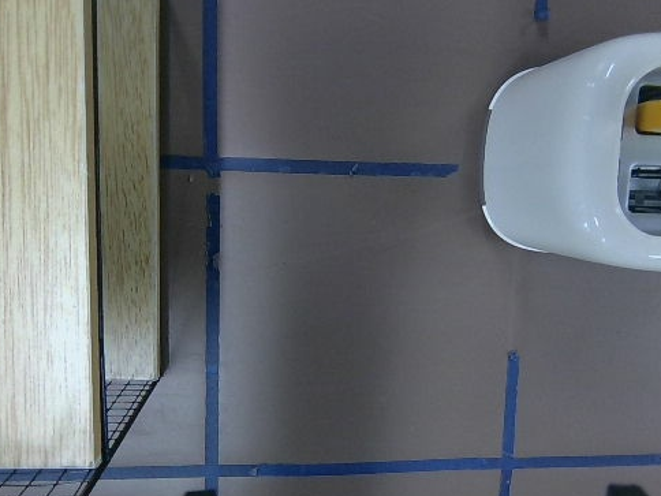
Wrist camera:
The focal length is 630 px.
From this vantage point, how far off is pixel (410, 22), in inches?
18.4 inches.
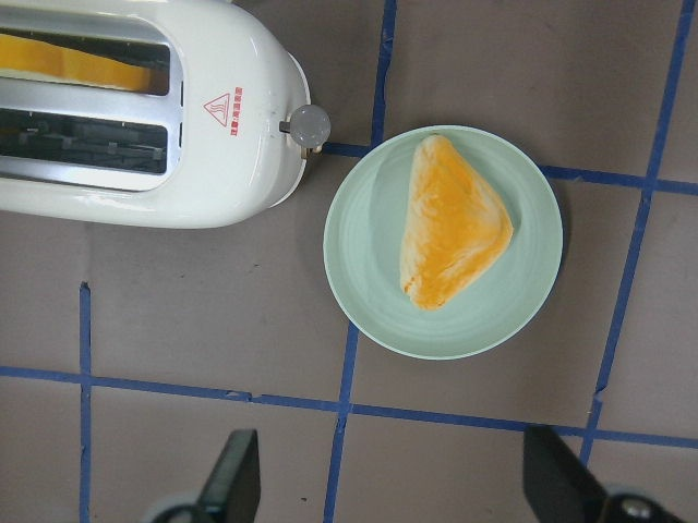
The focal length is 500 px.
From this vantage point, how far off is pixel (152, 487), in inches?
19.4 inches.
